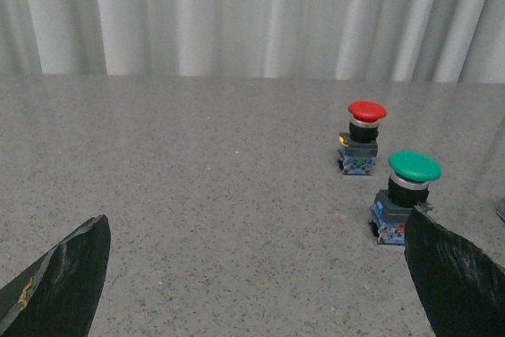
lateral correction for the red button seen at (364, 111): right
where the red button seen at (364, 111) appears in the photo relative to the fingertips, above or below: above
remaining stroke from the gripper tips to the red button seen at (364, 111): 25cm
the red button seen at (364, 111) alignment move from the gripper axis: right 14cm and down 8cm
